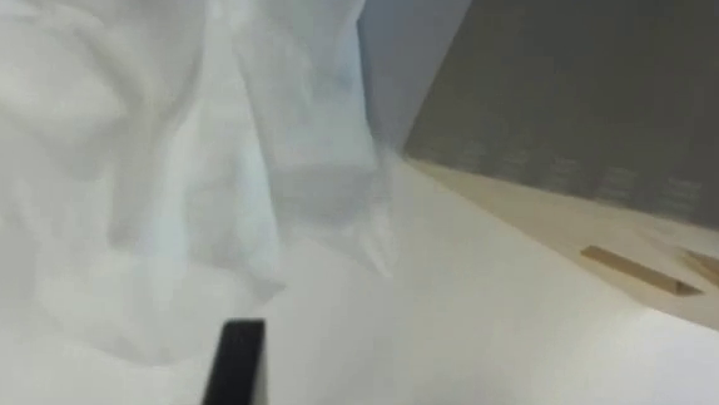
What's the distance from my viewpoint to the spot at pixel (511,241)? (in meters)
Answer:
Roughly 0.314 m.
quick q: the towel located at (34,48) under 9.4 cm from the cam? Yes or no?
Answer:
No.
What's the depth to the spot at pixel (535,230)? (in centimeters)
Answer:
Roughly 29.7 cm.
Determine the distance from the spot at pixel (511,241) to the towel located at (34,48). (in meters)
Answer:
Roughly 0.167 m.
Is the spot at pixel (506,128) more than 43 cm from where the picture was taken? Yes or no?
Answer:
No.
